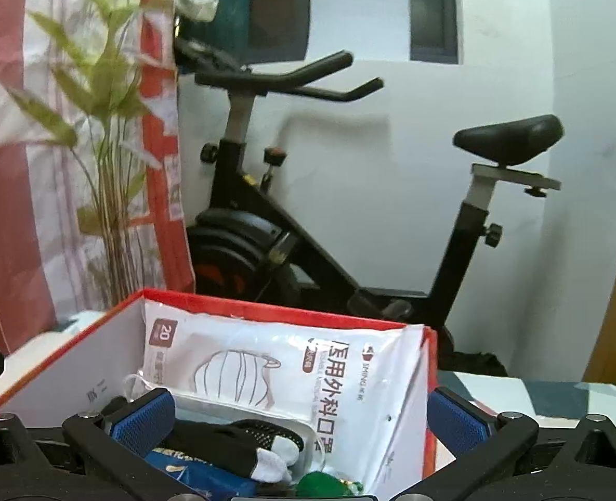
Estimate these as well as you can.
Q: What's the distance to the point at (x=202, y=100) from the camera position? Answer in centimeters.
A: 114.7 centimeters
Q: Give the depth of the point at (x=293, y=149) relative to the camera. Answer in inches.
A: 45.8 inches
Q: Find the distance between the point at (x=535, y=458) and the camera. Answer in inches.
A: 2.5 inches
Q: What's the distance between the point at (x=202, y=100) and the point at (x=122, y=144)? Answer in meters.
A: 0.549 meters
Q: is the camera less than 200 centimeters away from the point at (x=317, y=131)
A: yep
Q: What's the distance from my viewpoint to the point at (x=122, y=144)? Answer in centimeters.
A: 67.1 centimeters
